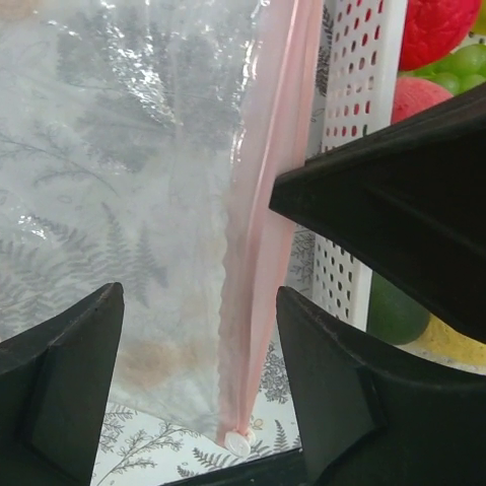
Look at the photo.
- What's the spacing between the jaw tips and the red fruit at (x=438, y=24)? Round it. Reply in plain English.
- I'd put it at 0.19 m.
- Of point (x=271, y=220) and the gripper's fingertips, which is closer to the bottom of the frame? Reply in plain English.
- The gripper's fingertips are closer to the bottom edge than point (x=271, y=220).
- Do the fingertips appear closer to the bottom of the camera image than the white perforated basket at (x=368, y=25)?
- Yes.
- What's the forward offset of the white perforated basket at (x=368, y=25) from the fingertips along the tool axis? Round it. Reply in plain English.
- 0.13 m in the pointing direction.
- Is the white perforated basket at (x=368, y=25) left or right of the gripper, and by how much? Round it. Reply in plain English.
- Maybe 0.08 m right.
